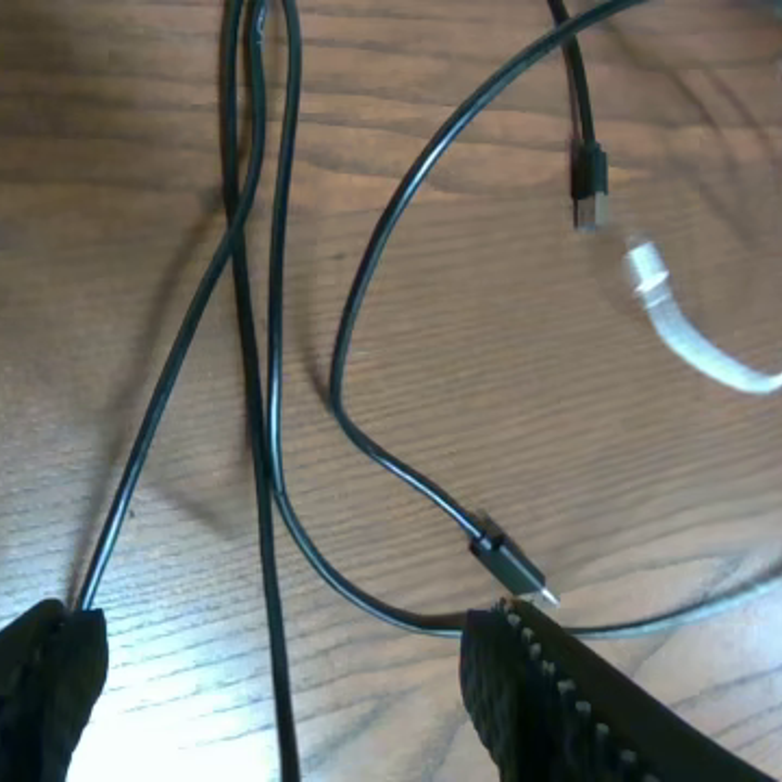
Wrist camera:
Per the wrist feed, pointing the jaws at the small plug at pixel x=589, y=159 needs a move up.
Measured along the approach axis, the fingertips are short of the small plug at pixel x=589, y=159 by 0.238 meters.
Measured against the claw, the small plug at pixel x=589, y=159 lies right.
